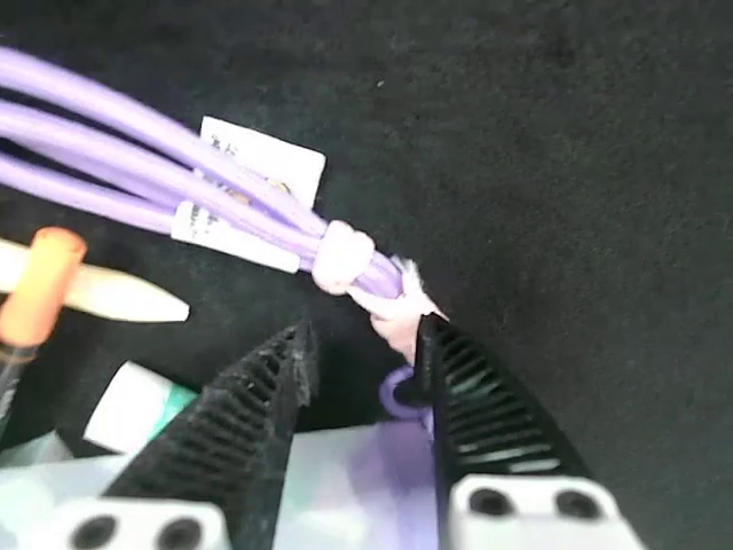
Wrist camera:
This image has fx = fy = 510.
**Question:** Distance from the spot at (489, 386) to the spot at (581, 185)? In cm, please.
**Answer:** 6.3 centimetres

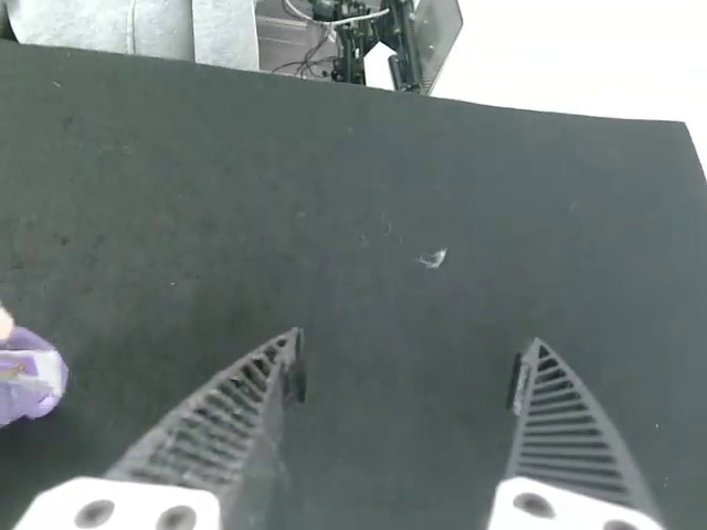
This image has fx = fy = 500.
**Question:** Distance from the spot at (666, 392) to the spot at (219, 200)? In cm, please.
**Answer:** 37.2 centimetres

